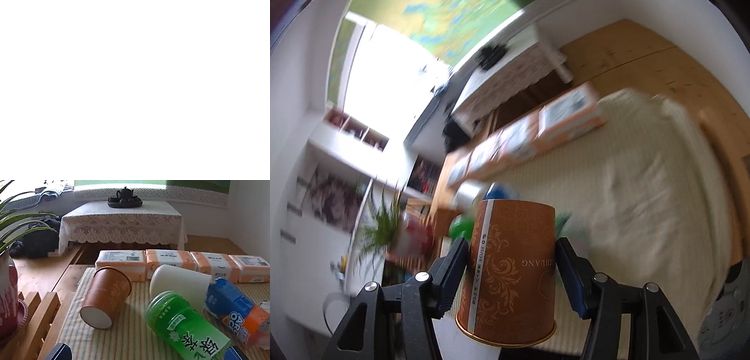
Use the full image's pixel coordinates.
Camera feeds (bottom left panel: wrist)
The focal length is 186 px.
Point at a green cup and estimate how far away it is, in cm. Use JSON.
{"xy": [186, 335], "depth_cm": 22.3}
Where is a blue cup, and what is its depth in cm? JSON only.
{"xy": [235, 308], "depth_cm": 26.9}
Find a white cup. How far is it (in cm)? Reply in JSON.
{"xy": [179, 283], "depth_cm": 30.6}
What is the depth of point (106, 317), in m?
0.269
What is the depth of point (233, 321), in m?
0.269
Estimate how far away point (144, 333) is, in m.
0.291
